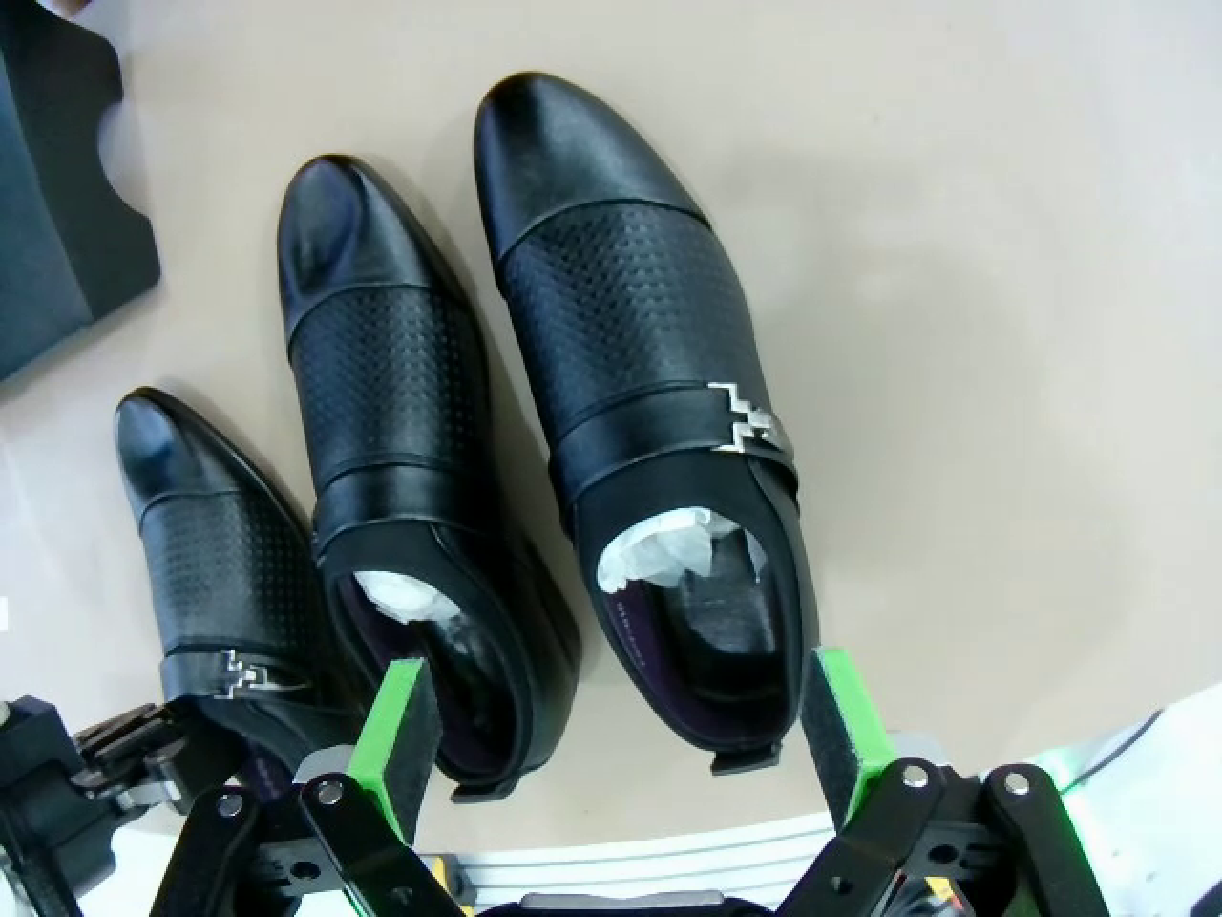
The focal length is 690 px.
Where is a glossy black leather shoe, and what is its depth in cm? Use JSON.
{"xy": [673, 463], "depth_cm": 21.1}
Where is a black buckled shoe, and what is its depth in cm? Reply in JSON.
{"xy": [243, 631], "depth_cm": 29.6}
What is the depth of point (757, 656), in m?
0.256
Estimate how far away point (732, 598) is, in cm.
25.8
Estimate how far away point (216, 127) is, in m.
0.285
